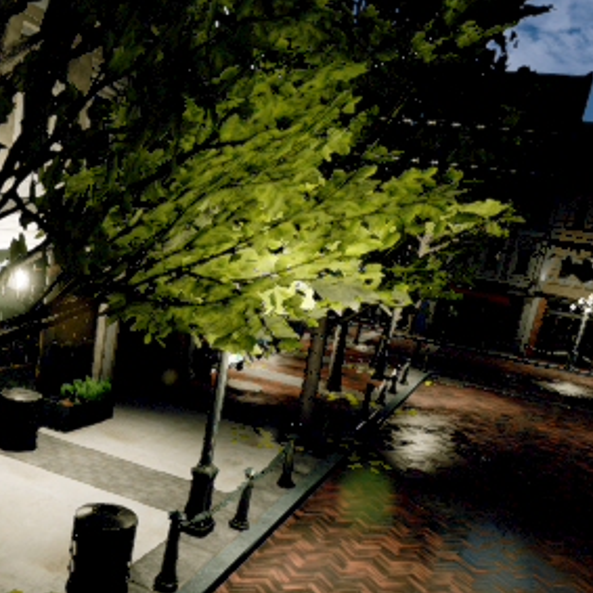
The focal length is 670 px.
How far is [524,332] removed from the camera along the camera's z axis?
3940cm

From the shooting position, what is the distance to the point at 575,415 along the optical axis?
2264cm

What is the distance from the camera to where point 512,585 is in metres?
8.78

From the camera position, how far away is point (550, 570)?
9529 mm

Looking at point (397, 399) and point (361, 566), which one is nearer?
point (361, 566)

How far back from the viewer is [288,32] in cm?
470

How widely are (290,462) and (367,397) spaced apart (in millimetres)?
5888

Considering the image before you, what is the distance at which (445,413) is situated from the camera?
19.1m

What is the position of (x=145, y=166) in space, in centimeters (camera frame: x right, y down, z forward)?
(-124, -102, 555)

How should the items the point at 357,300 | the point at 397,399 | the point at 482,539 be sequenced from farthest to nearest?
1. the point at 397,399
2. the point at 482,539
3. the point at 357,300

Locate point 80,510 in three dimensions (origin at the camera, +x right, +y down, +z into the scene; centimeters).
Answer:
(-209, 207, 606)

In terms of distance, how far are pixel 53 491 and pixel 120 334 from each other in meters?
5.69

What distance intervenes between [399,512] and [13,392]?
6.32 meters

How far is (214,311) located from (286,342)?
63cm

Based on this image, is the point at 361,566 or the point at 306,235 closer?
the point at 306,235

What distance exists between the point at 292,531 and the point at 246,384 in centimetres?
853

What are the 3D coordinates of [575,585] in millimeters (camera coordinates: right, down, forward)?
(3780, 3980, 9188)

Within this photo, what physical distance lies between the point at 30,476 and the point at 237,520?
118 inches

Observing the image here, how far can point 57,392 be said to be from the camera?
37.1 feet

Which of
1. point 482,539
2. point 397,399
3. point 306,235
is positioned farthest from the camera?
point 397,399

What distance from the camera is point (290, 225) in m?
4.51

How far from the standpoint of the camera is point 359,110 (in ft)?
48.4

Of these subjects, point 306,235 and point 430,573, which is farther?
point 430,573
